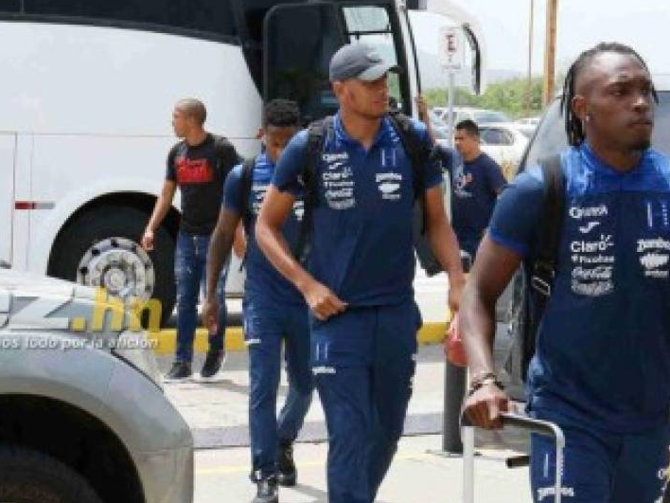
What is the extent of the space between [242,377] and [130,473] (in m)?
7.44

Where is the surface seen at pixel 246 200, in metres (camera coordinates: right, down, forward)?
(-0.39, -0.22, 8.84)

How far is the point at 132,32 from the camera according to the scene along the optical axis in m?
15.1

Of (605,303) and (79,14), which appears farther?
(79,14)

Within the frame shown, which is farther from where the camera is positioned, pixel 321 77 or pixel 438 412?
pixel 321 77

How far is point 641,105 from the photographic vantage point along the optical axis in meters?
4.56

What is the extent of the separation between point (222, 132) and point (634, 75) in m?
11.0

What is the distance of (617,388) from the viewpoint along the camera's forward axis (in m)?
4.57

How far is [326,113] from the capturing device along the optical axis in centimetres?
1581

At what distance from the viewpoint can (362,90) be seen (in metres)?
6.72

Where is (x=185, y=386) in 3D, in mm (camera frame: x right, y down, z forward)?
(-935, 844, 12620)

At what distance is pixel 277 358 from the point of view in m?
8.52

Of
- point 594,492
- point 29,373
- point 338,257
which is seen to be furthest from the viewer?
point 338,257

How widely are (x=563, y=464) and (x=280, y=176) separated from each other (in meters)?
2.55

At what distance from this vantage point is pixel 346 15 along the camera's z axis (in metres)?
16.0

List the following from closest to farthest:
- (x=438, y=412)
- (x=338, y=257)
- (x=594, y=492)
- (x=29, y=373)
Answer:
(x=594, y=492), (x=29, y=373), (x=338, y=257), (x=438, y=412)

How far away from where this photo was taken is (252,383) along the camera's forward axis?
8547 millimetres

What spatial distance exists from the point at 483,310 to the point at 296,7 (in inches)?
445

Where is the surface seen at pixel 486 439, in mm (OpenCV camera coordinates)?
(578, 713, 7673)

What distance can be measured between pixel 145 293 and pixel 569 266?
10.8m

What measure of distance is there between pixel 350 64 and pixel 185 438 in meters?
1.55

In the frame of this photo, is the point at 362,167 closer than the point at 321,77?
Yes

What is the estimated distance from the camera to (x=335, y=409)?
673 cm
